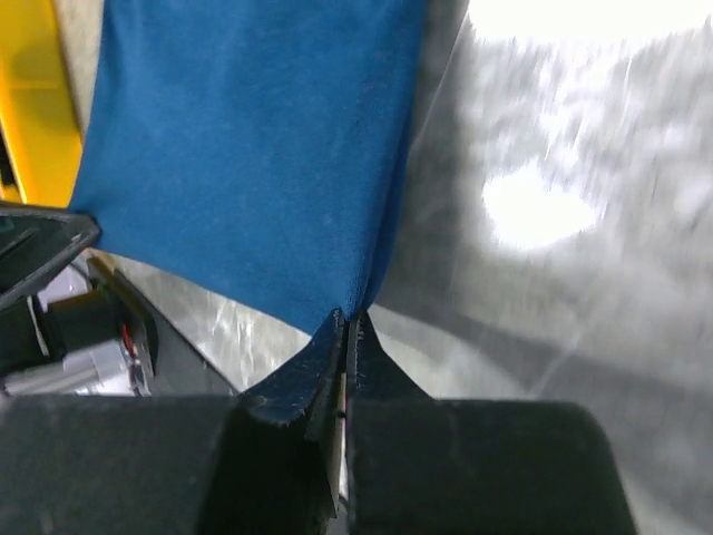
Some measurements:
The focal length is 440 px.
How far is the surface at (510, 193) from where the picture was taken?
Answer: I'd say 12.4 centimeters.
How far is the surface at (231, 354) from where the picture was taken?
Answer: I'd say 30.6 centimeters.
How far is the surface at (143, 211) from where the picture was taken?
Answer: I'd say 25.3 centimeters.
